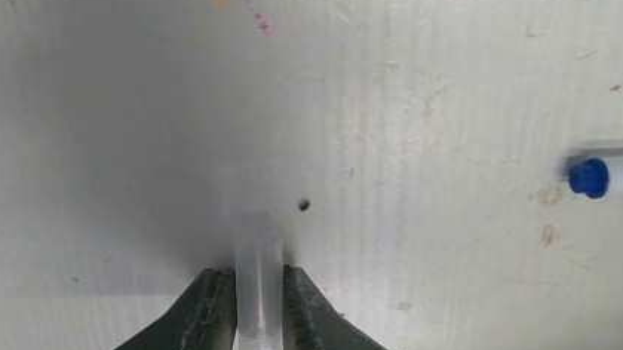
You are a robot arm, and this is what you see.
Where does the blue cap at (x=588, y=177) sit laterally compared with the fingertips? Tell me briefly.
Measured left/right from the fingertips, the blue cap at (x=588, y=177) sits 8 cm right.
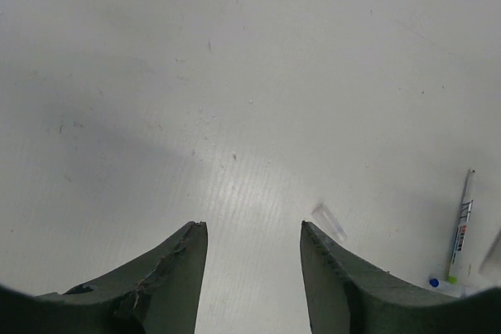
Where does the pen at (x=468, y=200) sit laterally compared with the fingertips? Tell me briefly.
Measured left/right from the fingertips, the pen at (x=468, y=200) sits 25 cm right.
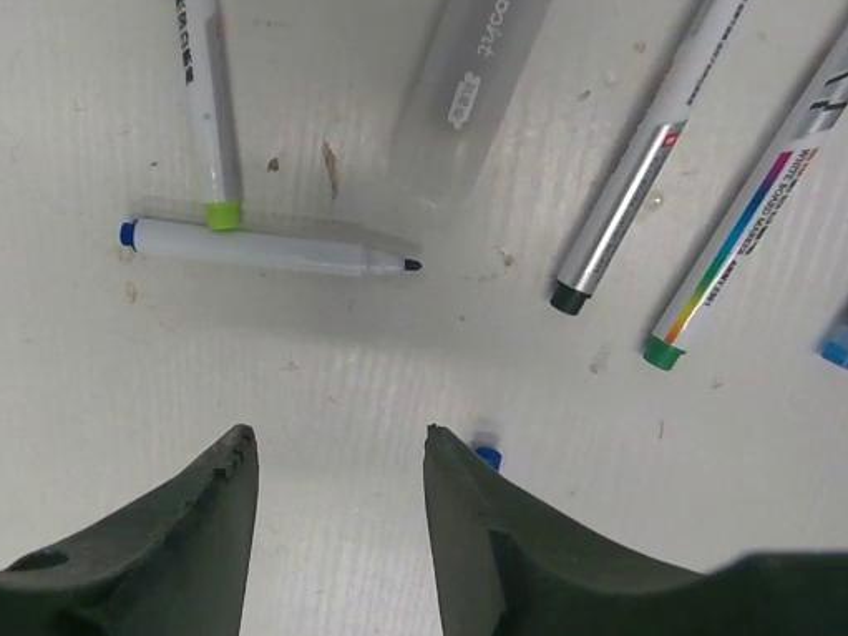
Where does the pen at (x=653, y=143) sit laterally compared with the fingertips? Tell me briefly.
Measured left/right from the fingertips, the pen at (x=653, y=143) sits 8 cm right.
